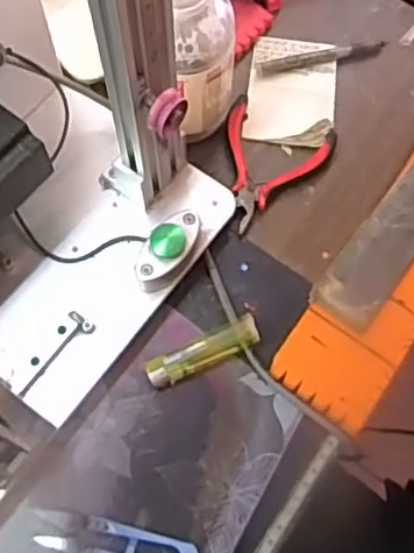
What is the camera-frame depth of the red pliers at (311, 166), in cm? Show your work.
Edge pixels: (243, 96), (243, 235)
Real size parallel to the image plane ≈ 10.7 cm
Apparent size = 235 − 96 = 139 px
Focal length ≈ 680 px
Depth = focal length × real size / apparent size = 680 × 10.7 / 139 = 52.3 cm
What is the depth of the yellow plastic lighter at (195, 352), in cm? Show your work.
Edge pixels: (148, 381), (257, 327)
Real size parallel to the image plane ≈ 8.3 cm
Apparent size = √((257 − 148)² + (381 − 327)²) = 122 px
Depth = focal length × real size / apparent size = 680 × 8.3 / 122 = 46.3 cm
